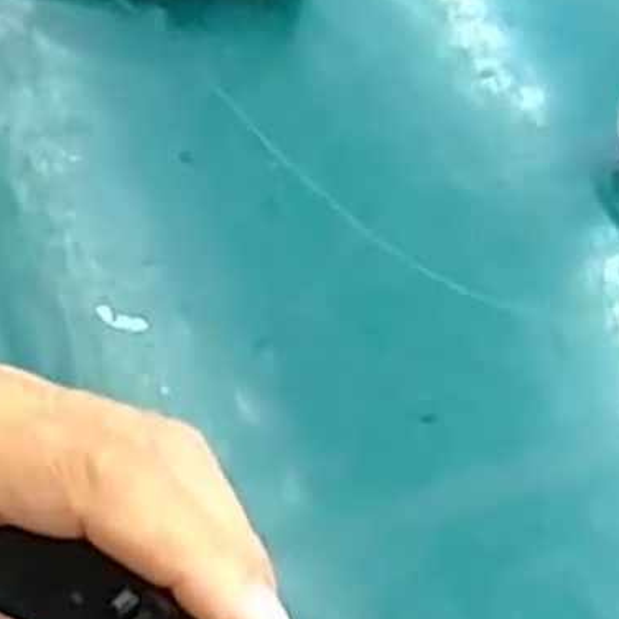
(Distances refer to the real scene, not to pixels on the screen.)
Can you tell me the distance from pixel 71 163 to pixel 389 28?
116mm

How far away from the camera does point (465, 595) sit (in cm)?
34.0

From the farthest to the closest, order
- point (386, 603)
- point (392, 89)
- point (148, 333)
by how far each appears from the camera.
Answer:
point (392, 89) → point (148, 333) → point (386, 603)

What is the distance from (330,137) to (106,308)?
0.091m

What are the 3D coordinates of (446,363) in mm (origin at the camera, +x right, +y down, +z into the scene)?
(40, 16, 378)

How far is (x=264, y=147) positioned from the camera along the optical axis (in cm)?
41.5

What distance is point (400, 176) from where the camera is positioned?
0.409 metres

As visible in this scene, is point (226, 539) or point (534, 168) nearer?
point (226, 539)

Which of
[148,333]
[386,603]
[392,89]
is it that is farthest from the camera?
[392,89]

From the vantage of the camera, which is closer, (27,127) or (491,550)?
(491,550)

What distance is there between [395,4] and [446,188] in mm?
77

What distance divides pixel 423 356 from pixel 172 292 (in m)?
0.077

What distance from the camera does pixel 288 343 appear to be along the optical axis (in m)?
0.379

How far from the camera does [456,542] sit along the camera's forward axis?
0.348 metres

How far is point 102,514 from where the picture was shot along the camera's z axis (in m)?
0.263

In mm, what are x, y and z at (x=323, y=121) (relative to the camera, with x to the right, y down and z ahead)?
(5, -60, 420)

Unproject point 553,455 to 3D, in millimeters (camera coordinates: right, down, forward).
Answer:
(69, 41, 361)

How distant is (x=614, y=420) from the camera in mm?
366

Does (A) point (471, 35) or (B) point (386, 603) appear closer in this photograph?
(B) point (386, 603)

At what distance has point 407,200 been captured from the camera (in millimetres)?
405

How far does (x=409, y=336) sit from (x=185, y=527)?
0.138 meters

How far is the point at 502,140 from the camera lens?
0.416 metres

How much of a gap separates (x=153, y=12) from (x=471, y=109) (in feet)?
0.361
